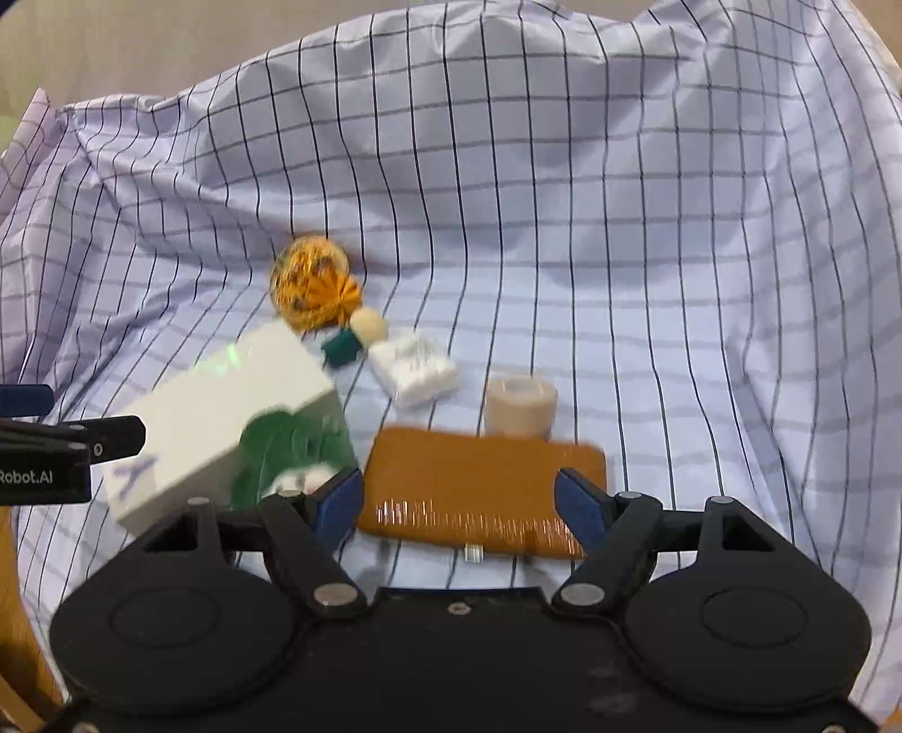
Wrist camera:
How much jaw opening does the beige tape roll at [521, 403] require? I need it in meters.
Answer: 0.048m.
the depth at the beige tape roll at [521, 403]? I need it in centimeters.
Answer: 27.3cm.
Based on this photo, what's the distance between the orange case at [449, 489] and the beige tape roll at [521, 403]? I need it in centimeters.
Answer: 7.4cm.
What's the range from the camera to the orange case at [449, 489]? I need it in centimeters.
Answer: 24.4cm.
